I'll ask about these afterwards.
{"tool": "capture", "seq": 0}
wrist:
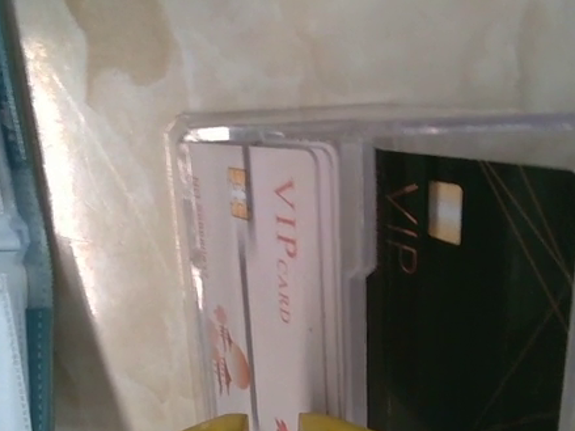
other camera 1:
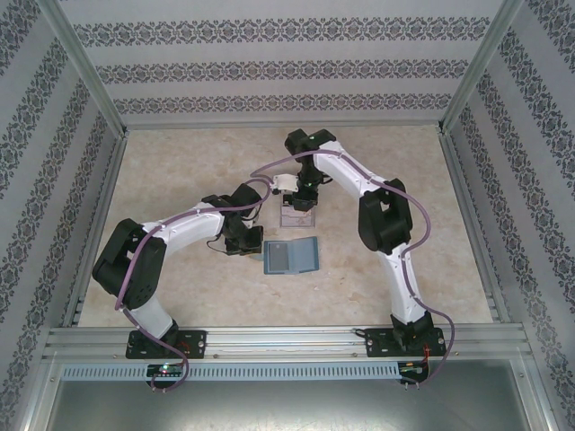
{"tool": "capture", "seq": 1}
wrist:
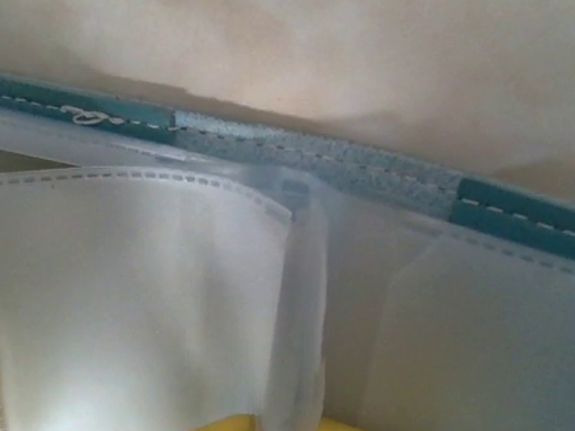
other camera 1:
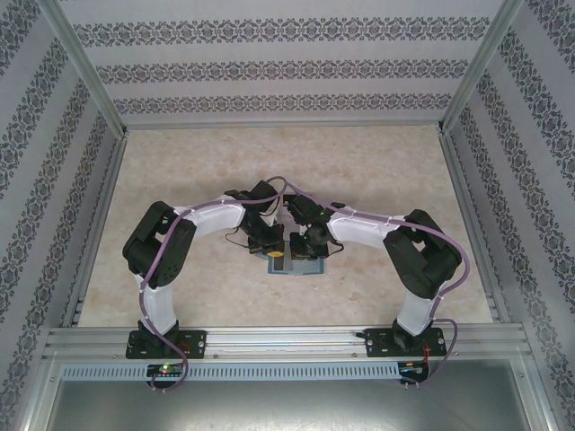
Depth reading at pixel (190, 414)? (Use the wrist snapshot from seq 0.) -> Roughly 16.2 cm.
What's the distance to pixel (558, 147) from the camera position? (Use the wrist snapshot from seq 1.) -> 6.7 cm from the camera.
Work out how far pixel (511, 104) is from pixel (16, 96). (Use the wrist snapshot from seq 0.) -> Somewhere around 13.3 cm.
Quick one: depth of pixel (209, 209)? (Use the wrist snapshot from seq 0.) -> Close to 12.6 cm.
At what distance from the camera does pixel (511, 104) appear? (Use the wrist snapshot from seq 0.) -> It's roughly 13.3 cm from the lens.
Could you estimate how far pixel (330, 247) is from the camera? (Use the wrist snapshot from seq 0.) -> Roughly 9.2 cm from the viewpoint.
